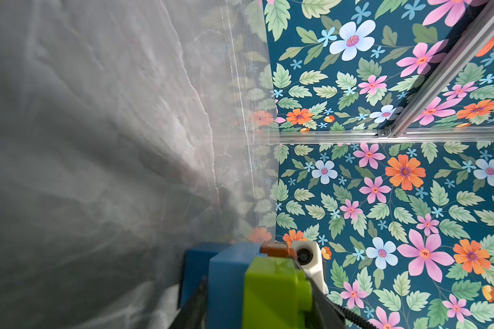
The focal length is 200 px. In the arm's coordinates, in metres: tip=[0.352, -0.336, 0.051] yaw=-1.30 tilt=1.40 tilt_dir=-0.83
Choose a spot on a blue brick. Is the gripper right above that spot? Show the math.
Blue brick: pixel (227, 292)
Spot straight below the gripper: (186, 280)
Offset right in the image ≈ -0.020 m, ignoring height (the point only appears right of the landing spot because of the viewpoint)
Offset up in the image ≈ 0.008 m, ignoring height (the point only appears below the landing spot because of the viewpoint)
Image right, in the arm's axes = (cos(yaw), sin(yaw)) = (cos(-1.30), sin(-1.30)) = (0.267, -0.964)
Image up, in the arm's axes = (-sin(yaw), cos(yaw)) = (0.964, 0.267)
Move = offset right * image right + offset up * image up = -0.020 * (0.267, -0.964) + 0.008 * (0.964, 0.267) = (0.002, 0.021) m
Target = tip + move = (0.352, -0.336) + (0.002, 0.021) = (0.354, -0.315) m
Distance to move = sqrt(0.002^2 + 0.021^2) = 0.021 m
Lined up (within 0.02 m)? 0.021 >= 0.02, so no
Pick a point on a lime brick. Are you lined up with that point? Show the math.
Lime brick: pixel (275, 303)
Spot straight below the gripper: (186, 280)
Offset right in the image ≈ -0.029 m, ignoring height (the point only appears right of the landing spot because of the viewpoint)
Offset up in the image ≈ 0.011 m, ignoring height (the point only appears below the landing spot because of the viewpoint)
Image right, in the arm's axes = (cos(yaw), sin(yaw)) = (cos(-1.30), sin(-1.30)) = (0.267, -0.964)
Image up, in the arm's axes = (-sin(yaw), cos(yaw)) = (0.964, 0.267)
Move = offset right * image right + offset up * image up = -0.029 * (0.267, -0.964) + 0.011 * (0.964, 0.267) = (0.003, 0.031) m
Target = tip + move = (0.352, -0.336) + (0.003, 0.031) = (0.355, -0.305) m
Distance to move = sqrt(0.003^2 + 0.031^2) = 0.031 m
Lined up (within 0.02 m)? 0.031 >= 0.02, so no
